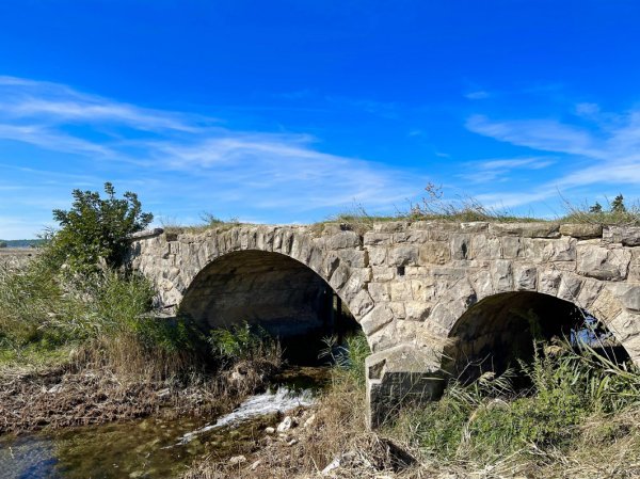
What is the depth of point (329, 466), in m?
4.135
